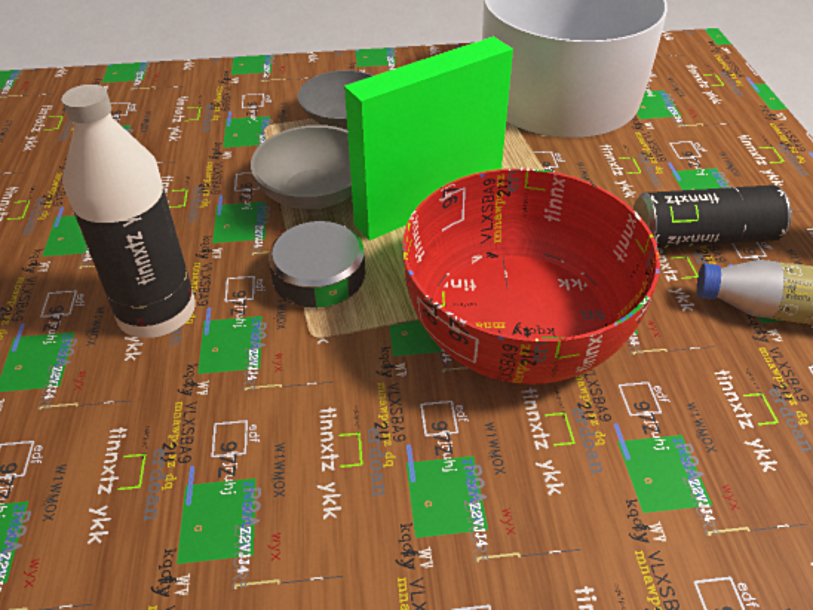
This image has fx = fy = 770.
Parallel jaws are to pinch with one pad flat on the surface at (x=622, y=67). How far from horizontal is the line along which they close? 1 deg.
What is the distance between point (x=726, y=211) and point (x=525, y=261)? 187 mm.
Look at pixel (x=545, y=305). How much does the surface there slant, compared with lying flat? 0 deg.
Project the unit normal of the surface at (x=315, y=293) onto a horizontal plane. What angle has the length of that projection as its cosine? 2 deg.
